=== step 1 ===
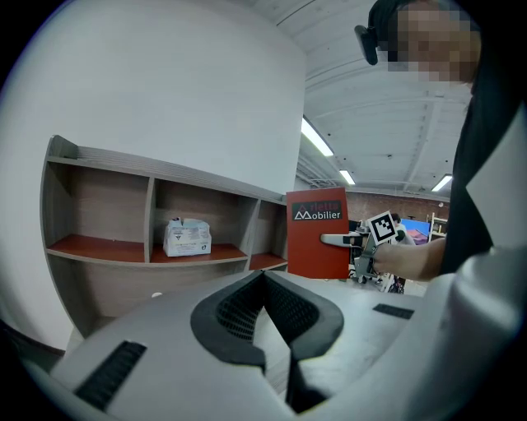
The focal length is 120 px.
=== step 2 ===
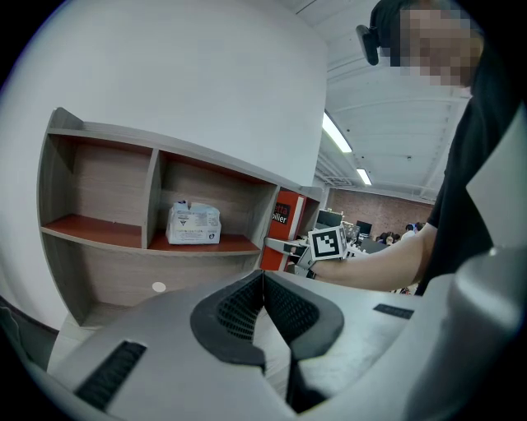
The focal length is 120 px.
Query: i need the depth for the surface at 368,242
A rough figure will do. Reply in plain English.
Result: Maybe 2019 millimetres.
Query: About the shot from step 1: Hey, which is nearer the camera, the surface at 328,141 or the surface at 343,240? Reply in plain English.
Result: The surface at 343,240 is closer.
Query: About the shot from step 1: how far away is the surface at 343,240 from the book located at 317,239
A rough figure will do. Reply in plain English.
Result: It comes to 65 millimetres.
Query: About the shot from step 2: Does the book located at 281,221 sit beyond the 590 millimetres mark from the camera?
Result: Nope
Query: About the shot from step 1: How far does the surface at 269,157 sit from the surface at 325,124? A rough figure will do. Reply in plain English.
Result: My estimate is 2200 millimetres.
